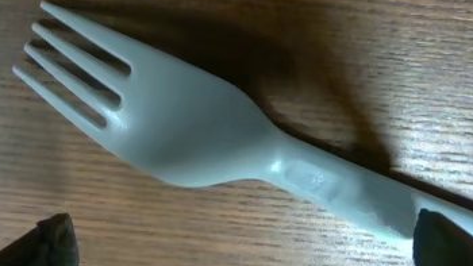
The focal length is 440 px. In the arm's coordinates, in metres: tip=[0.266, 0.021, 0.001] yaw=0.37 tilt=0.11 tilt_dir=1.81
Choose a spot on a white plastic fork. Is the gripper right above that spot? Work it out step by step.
White plastic fork: at (188, 128)
Spot straight below the gripper: (232, 203)
Offset right in the image: about -0.009 m
Offset up in the image: about 0.025 m
Image right, in the arm's axes = (cos(yaw), sin(yaw)) = (cos(0.37), sin(0.37)) = (0.932, 0.362)
Image up, in the arm's axes = (-sin(yaw), cos(yaw)) = (-0.362, 0.932)
Move = offset right * image right + offset up * image up = -0.009 * (0.932, 0.362) + 0.025 * (-0.362, 0.932) = (-0.017, 0.020) m
Goal = tip + move = (0.266, 0.021) + (-0.017, 0.020) = (0.249, 0.041) m
Distance to move = sqrt((-0.017)^2 + 0.020^2) = 0.026 m
Lined up (within 0.02 m)? 0.026 >= 0.02, so no
